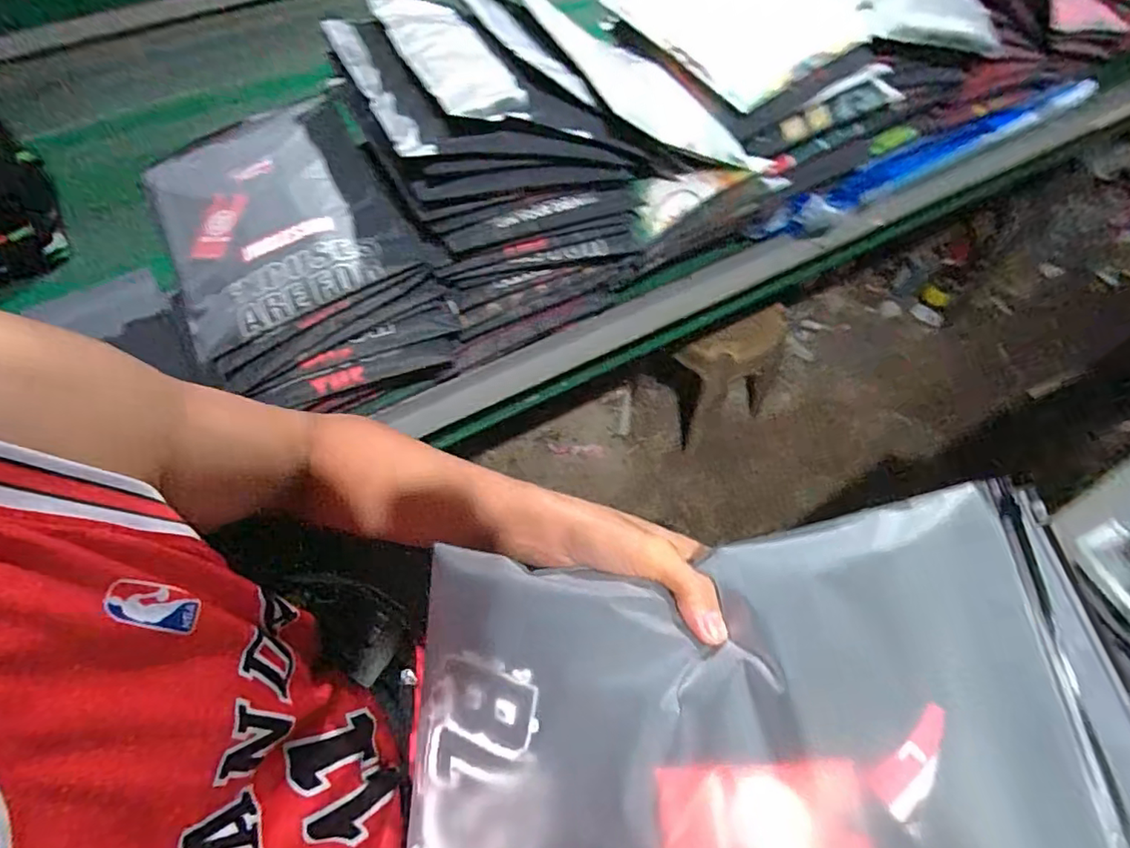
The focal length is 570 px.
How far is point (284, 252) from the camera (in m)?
0.658
